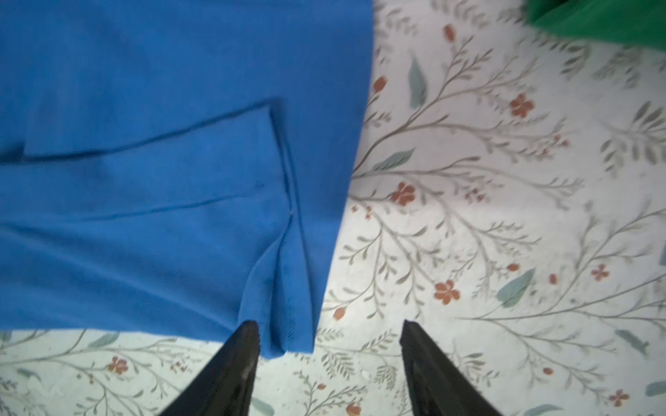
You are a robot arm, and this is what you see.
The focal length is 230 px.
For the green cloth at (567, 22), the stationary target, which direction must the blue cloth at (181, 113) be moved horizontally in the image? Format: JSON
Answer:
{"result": "right"}
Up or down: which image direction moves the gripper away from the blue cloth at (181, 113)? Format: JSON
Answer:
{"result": "down"}
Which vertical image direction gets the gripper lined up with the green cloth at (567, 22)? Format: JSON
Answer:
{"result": "up"}
